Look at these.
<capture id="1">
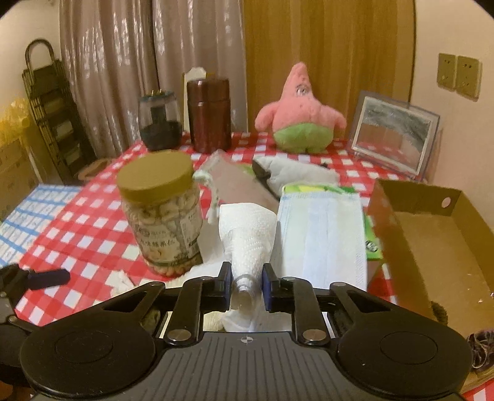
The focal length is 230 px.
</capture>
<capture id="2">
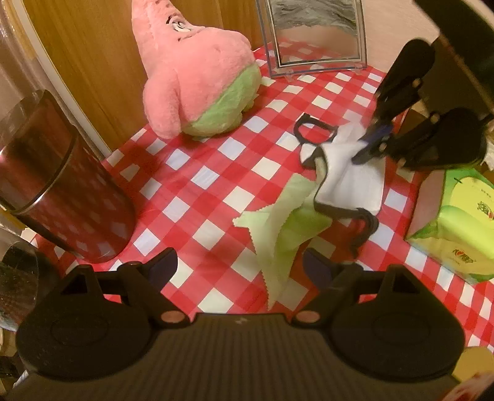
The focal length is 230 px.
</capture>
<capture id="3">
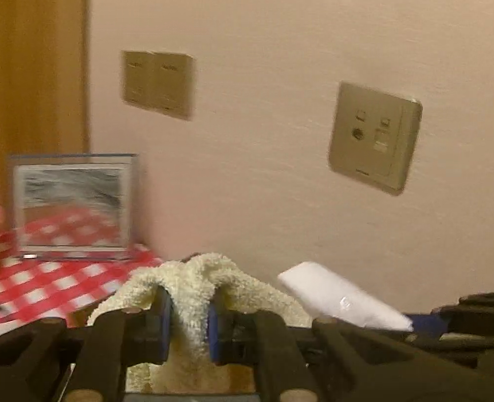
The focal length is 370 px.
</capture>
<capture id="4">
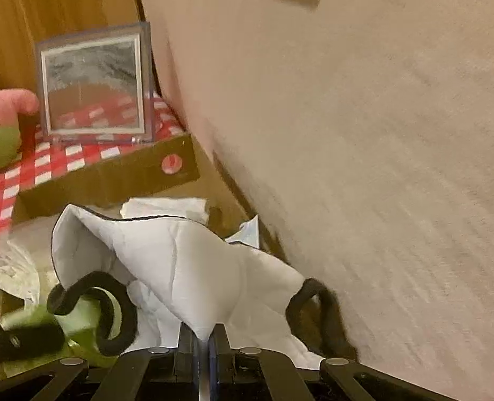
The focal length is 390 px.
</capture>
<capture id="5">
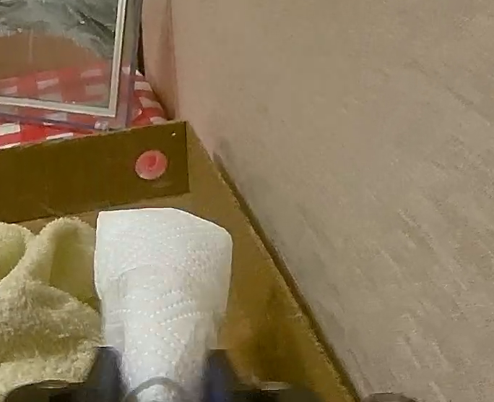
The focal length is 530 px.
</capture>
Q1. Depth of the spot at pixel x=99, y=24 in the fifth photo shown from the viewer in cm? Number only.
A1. 49

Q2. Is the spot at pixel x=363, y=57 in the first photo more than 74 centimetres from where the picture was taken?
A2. no

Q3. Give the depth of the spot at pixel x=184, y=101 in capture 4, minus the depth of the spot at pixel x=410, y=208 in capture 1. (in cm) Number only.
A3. 20

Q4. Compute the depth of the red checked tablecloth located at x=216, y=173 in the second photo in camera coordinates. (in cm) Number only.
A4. 29

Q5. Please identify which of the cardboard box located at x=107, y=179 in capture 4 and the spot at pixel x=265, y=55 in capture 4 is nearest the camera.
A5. spot at pixel x=265, y=55 in capture 4

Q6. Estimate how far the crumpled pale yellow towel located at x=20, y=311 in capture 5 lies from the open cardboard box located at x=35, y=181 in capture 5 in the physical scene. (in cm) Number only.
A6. 20

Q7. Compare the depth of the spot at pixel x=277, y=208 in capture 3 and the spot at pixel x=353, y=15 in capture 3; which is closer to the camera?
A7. spot at pixel x=353, y=15 in capture 3

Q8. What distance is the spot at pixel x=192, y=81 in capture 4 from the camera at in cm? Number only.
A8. 46

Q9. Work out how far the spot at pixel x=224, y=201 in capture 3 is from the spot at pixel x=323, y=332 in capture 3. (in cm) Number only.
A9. 40

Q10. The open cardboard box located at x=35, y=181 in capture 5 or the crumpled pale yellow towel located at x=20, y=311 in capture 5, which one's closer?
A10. crumpled pale yellow towel

